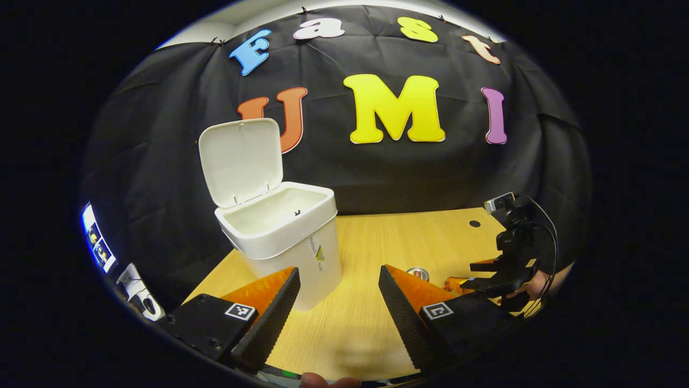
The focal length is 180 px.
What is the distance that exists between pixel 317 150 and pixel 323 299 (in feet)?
1.79

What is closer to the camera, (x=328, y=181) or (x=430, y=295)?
(x=430, y=295)

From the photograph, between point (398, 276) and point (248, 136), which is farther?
point (248, 136)

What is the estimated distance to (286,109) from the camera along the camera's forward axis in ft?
1.79

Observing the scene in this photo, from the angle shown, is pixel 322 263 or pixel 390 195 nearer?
pixel 322 263

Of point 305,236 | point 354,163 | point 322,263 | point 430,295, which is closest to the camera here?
point 430,295

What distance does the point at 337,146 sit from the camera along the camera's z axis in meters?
0.59

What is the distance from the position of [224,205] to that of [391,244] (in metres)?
0.50

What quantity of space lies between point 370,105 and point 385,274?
585 mm

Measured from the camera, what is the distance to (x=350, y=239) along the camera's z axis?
0.59m

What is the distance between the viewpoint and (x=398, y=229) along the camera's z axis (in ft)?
2.01

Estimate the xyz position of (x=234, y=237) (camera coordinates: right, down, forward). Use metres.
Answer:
(-0.158, 0.065, 0.211)

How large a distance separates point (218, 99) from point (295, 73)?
398 millimetres

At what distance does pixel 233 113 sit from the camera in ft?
1.83

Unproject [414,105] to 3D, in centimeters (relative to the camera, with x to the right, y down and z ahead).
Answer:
(25.1, -37.1, 49.0)

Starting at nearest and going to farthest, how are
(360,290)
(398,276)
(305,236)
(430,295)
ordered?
(430,295) < (398,276) < (305,236) < (360,290)

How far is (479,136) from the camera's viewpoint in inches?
18.70

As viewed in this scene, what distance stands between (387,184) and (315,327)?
0.58m

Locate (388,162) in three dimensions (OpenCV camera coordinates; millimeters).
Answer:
(166, -147, 595)

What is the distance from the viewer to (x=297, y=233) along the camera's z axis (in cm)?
25.3

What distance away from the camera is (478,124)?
1.484ft

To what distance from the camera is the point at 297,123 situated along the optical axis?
567mm

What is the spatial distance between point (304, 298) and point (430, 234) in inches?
18.82
